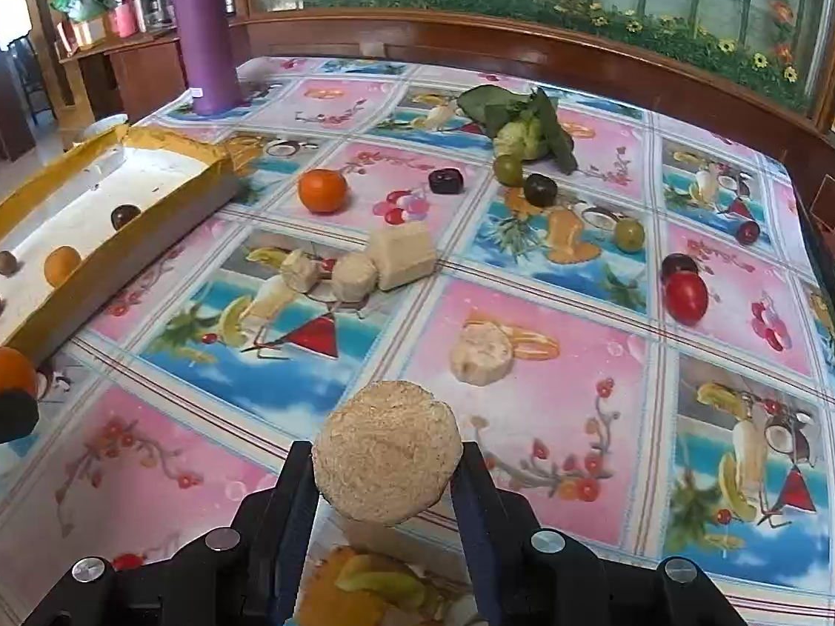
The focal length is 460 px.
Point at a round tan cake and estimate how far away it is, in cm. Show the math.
Position in the image: (387, 451)
Edge pixels: (354, 519), (420, 386)
Size in the image = √((420 - 354)² + (519 - 386)²) = 148 px
Actual size ≈ 3.6 cm
Depth = focal length · actual size / size in the image = 460 · 3.6 / 148 = 11.2 cm
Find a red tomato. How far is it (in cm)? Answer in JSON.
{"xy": [687, 298], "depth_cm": 22.8}
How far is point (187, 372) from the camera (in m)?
0.230
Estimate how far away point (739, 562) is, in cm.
14.3
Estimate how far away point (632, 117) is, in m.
0.400
